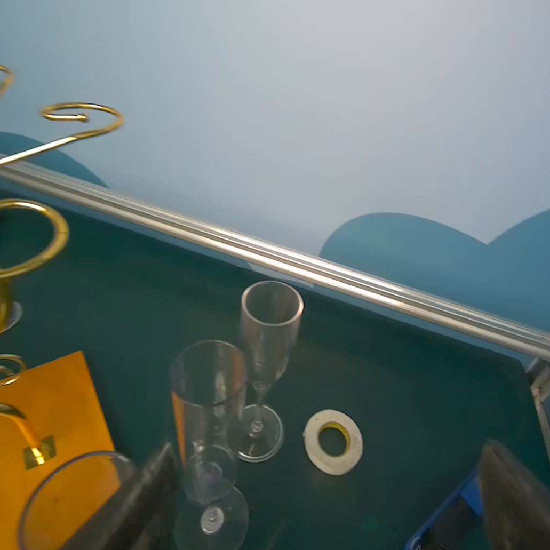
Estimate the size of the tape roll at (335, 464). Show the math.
Actual span ≈ 7.3 cm
Opposite edges: (312, 462), (354, 420)
Span in the image = √((354 − 312)² + (462 − 420)²) = 59 px
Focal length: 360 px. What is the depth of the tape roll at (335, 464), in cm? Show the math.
Depth = focal length × actual span / span in the image = 360 × 7.3 / 59 = 44.5 cm
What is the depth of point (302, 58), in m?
0.469
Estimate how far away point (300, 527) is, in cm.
37.5
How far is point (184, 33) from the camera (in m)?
0.489
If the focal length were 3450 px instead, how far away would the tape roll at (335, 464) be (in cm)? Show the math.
Depth = focal length × actual span / span in the image = 3450 × 7.3 / 59 = 426.9 cm
